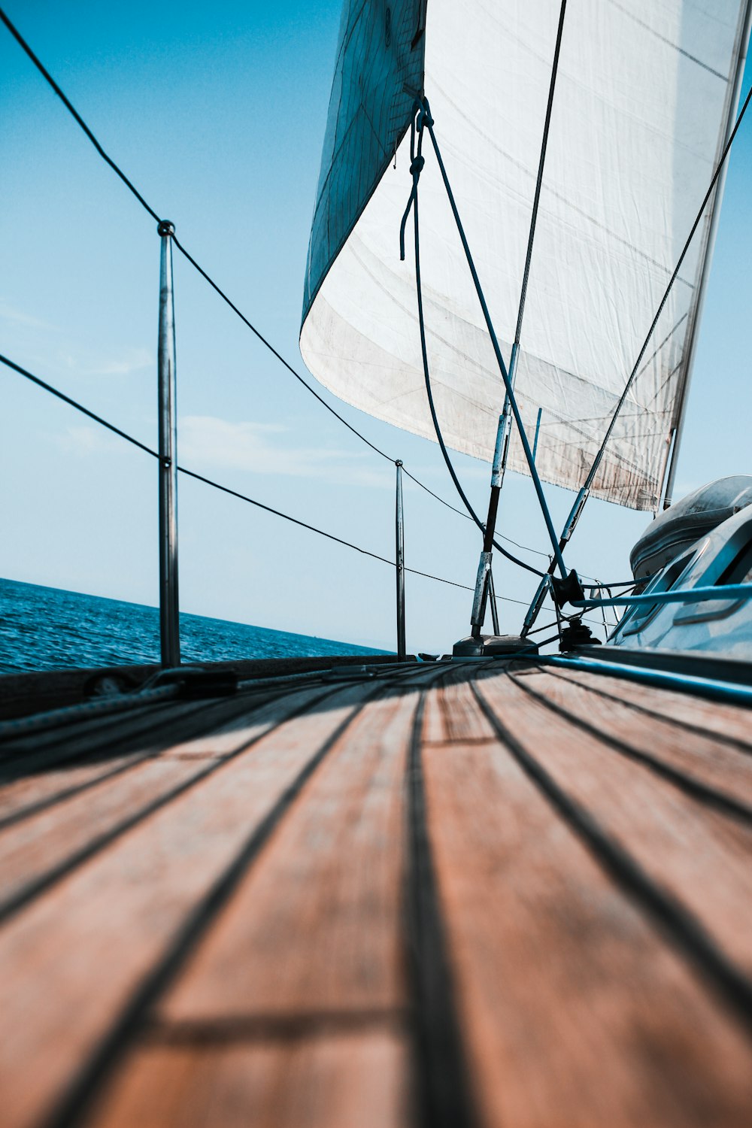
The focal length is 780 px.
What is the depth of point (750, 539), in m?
2.180
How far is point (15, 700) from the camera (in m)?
1.575
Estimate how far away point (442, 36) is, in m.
4.332
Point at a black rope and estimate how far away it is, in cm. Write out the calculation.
Location: (423, 336)
Endpoints: (419, 106), (514, 563)
Apparent size = √((514 − 419)² + (563 − 106)²) = 467 px
Real size ≈ 175.3 cm
Depth = focal length × real size / apparent size = 780 × 175.3 / 467 = 292.8 cm
